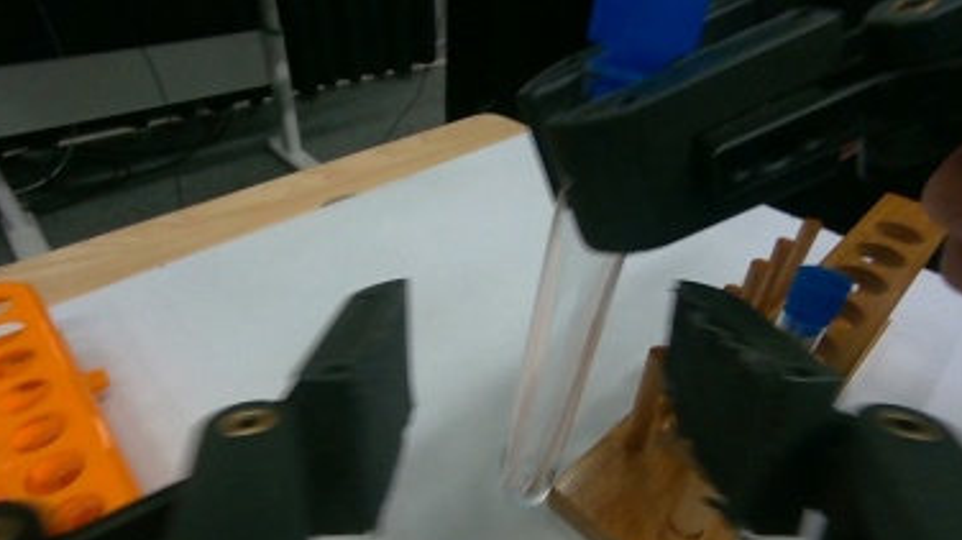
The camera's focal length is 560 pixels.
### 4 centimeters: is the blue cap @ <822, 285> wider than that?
no

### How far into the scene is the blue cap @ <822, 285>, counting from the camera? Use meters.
0.169 meters

